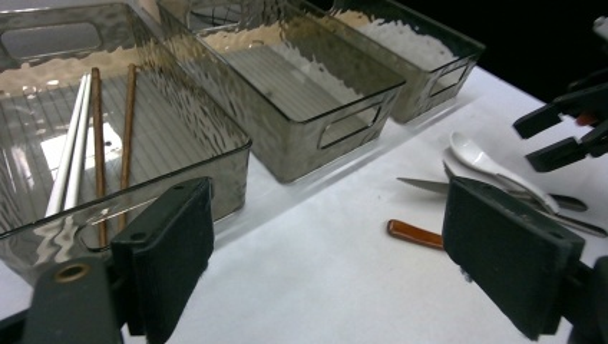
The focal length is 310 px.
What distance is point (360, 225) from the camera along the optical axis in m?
0.283

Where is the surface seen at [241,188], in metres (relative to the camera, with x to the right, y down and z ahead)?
(-0.050, 0.013, 0.250)

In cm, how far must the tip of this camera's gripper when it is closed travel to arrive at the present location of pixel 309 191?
18.6

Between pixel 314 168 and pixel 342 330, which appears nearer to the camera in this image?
pixel 342 330

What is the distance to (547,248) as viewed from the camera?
6.3 cm

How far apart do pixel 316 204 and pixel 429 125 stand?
21.5cm

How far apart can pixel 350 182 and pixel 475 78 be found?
1.198ft

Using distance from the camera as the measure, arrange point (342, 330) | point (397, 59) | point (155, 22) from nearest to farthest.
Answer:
1. point (342, 330)
2. point (397, 59)
3. point (155, 22)

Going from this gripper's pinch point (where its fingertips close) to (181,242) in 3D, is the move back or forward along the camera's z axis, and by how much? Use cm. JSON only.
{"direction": "back", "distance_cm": 3.8}

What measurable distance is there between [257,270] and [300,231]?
0.050m

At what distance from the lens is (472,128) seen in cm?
42.1

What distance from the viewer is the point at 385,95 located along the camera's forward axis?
0.305 m

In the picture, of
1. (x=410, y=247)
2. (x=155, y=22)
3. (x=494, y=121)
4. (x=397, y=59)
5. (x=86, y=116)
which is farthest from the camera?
(x=494, y=121)

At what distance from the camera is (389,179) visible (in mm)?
329

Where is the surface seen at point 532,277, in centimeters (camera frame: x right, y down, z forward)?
(5.0, 2.3, 6.7)

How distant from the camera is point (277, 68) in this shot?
17.17 inches

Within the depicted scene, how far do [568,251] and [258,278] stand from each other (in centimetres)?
20.4

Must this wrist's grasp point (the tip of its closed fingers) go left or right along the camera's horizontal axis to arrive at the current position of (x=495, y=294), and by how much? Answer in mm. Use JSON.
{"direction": "right", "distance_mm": 39}

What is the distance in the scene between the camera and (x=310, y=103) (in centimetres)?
39.2

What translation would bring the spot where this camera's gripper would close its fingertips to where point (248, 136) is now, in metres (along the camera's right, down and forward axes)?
(-0.049, -0.033, 0.110)

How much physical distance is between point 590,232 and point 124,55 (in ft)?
1.809

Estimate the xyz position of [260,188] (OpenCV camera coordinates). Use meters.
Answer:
(-0.041, 0.015, 0.292)

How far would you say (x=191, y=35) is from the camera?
12.61 inches

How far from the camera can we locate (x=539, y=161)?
0.947 ft

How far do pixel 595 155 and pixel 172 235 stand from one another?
34.3 cm

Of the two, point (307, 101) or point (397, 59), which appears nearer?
point (397, 59)

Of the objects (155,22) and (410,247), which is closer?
(410,247)
